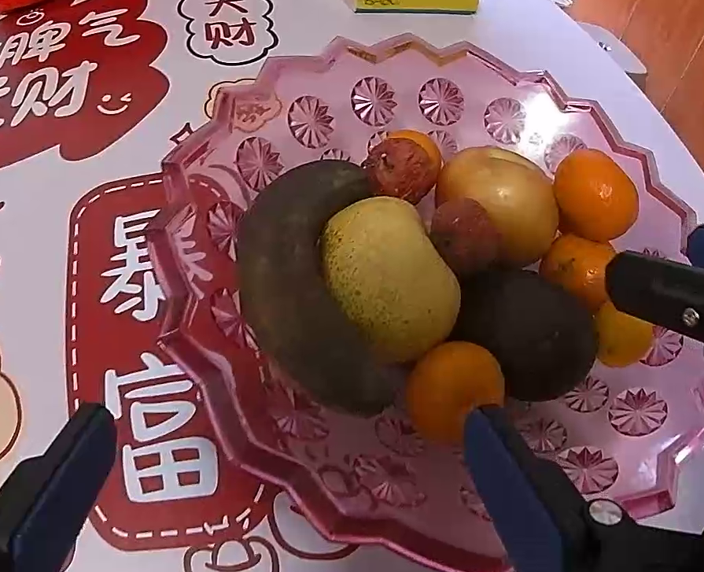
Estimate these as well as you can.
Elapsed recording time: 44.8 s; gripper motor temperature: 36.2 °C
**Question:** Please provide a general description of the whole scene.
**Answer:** A translucent pink dish with a scalloped edge holds an assortment of fruit, including small orange citrus fruits, a yellowish speckled fruit and a dark curved fruit. The dish rests on a white surface decorated with red patches and Chinese characters. Dark gripper fingers are visible at the edges of the view.

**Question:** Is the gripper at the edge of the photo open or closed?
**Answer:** It is open.

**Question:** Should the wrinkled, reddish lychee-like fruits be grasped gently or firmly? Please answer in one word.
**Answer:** Gently

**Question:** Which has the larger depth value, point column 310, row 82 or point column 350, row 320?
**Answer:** point column 310, row 82

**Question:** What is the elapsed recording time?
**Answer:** 44.8 s

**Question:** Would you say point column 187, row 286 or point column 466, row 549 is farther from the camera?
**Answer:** point column 187, row 286

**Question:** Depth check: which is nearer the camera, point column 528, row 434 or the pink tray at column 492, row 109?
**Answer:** point column 528, row 434

